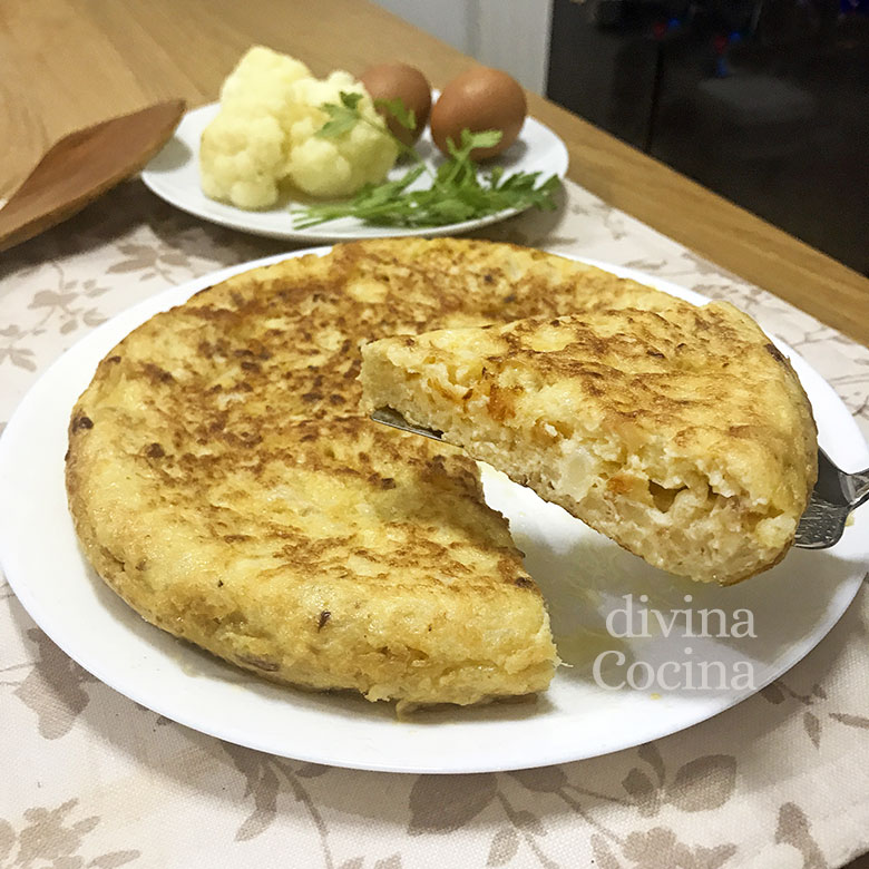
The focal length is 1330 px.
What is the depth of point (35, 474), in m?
0.495
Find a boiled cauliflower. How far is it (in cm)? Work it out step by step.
Pixel: (289, 135)
Opposite edges: (204, 133), (393, 142)
Size in pixels = sqrt((393 - 204)**2 + (142 - 133)**2) = 189 px
True size ~ 9.5 cm
Distance from the camera = focal length * true size / size in pixels = 1330 * 9.5 / 189 = 66.9 cm
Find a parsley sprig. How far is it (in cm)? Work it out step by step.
Pixel: (446, 181)
Opposite edges: (316, 134), (553, 194)
Size in pixels = sqrt((553 - 316)**2 + (194 - 134)**2) = 244 px
True size ~ 12.0 cm
Distance from the camera = focal length * true size / size in pixels = 1330 * 12.0 / 244 = 65.4 cm
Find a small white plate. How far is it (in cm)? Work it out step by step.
Pixel: (279, 218)
Opposite edges: (152, 188), (566, 172)
Size in pixels = sqrt((566 - 152)**2 + (188 - 172)**2) = 414 px
True size ~ 21.6 cm
Distance from the camera = focal length * true size / size in pixels = 1330 * 21.6 / 414 = 69.4 cm
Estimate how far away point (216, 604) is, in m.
0.442
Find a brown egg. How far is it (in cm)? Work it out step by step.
Pixel: (479, 109)
Opposite edges: (431, 126), (524, 94)
Size in pixels = sqrt((524 - 431)**2 + (126 - 94)**2) = 98 px
True size ~ 5.1 cm
Distance from the camera = focal length * true size / size in pixels = 1330 * 5.1 / 98 = 69.2 cm
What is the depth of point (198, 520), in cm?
46.3
